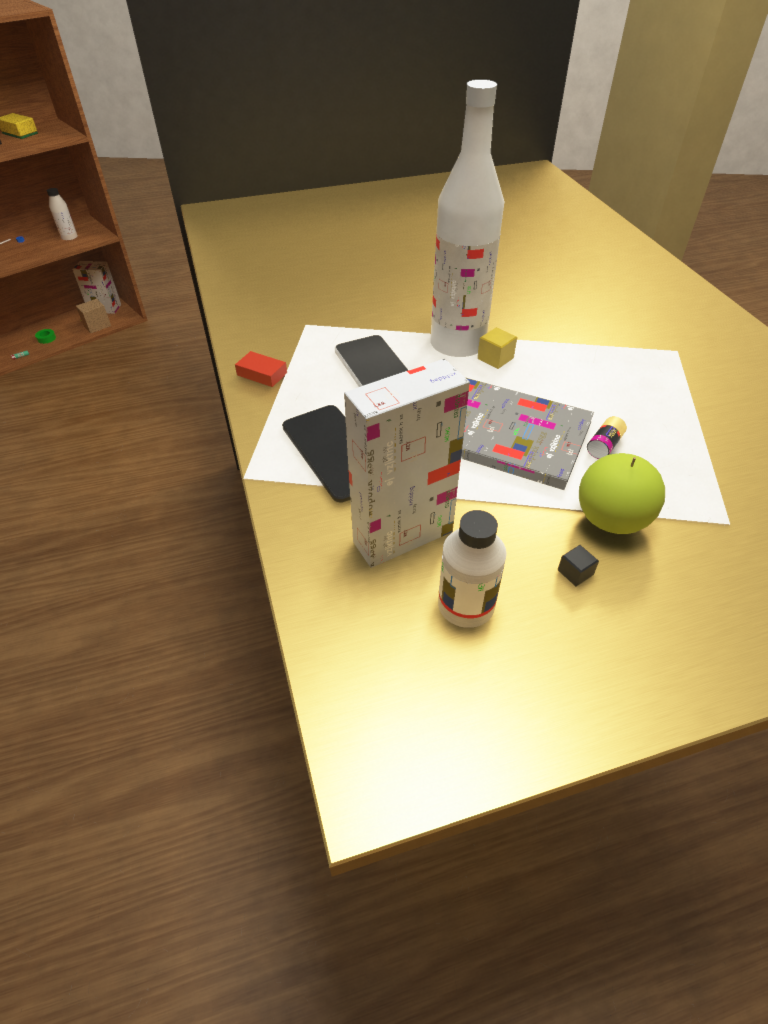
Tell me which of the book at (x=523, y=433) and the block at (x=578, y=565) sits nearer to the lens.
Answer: the block
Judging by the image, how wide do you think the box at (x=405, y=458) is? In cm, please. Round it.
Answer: ~10 centimetres
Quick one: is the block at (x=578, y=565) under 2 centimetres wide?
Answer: no
